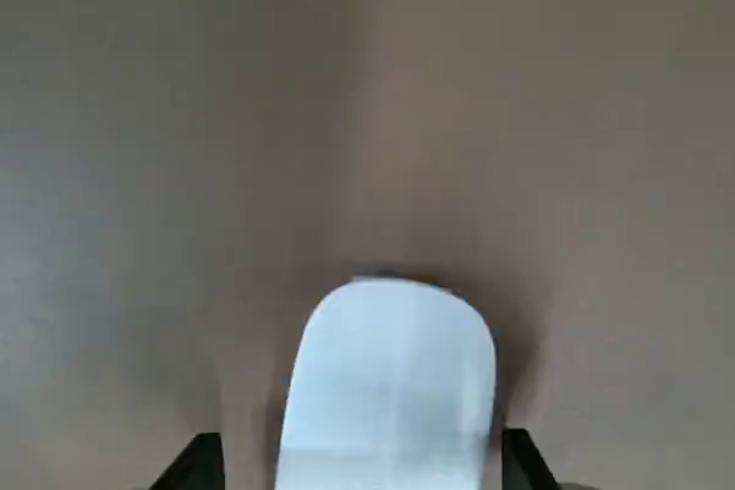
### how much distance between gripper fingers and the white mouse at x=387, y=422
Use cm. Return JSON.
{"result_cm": 2.7}

